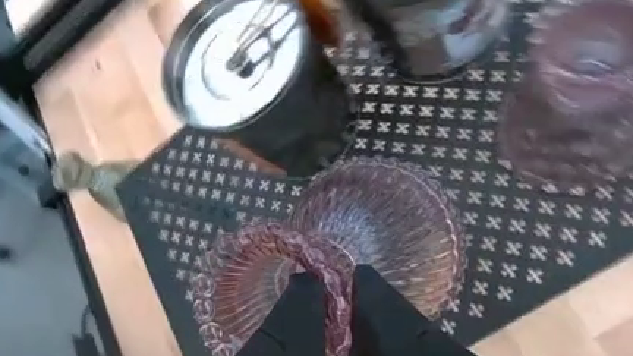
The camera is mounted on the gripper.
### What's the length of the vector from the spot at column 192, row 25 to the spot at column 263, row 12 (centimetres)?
4 centimetres

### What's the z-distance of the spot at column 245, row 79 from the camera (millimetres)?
222 millimetres

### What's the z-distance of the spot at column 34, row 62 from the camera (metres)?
0.62 metres

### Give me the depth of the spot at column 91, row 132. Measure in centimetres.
57 centimetres

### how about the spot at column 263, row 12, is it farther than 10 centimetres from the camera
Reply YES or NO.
YES

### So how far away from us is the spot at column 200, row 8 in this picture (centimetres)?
24 centimetres

